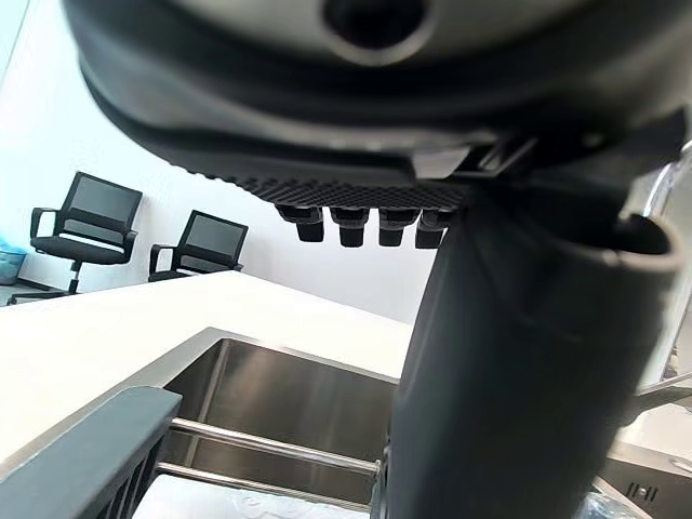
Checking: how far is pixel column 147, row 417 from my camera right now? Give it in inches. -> Approximately 4.9 inches.
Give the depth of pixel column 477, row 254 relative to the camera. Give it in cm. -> About 5.5 centimetres from the camera.
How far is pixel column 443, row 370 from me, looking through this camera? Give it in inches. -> I'd say 2.4 inches.
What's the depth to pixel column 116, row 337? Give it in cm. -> Estimated at 34.1 centimetres.
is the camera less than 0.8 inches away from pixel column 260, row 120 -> no
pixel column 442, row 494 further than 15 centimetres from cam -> no
